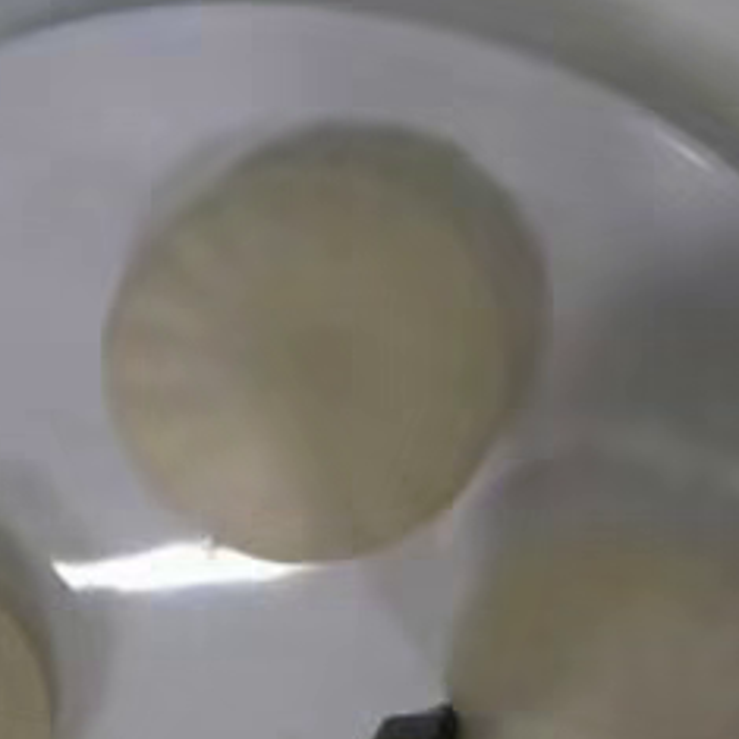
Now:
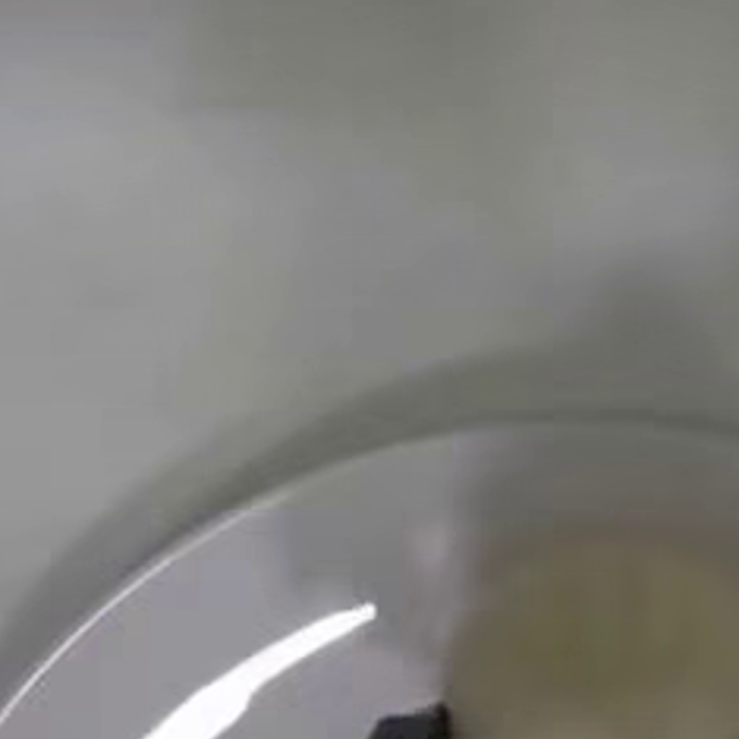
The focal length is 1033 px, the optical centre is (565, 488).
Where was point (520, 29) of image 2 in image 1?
out of view
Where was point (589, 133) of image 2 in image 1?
out of view
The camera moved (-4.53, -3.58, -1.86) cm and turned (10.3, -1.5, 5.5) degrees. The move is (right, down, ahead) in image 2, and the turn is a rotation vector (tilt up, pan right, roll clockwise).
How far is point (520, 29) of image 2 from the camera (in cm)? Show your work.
In image 1: out of view, so can't triangulate
Depth by eye ≈ 26.8 cm
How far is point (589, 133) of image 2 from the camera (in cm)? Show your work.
In image 1: out of view, so can't triangulate
Depth by eye ≈ 26.7 cm
